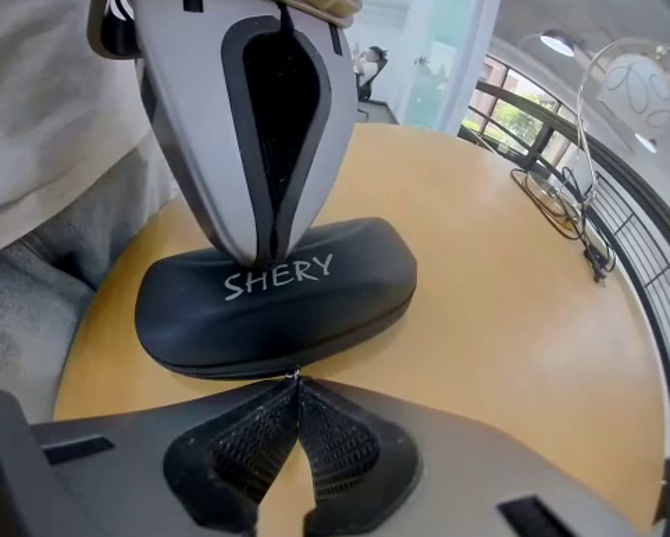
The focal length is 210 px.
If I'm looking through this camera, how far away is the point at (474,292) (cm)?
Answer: 16.9
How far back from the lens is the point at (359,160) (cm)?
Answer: 27.7
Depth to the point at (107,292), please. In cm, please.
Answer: 11.4
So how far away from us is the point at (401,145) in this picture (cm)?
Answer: 33.9
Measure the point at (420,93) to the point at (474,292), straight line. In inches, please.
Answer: 95.8
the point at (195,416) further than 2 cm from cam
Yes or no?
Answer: yes
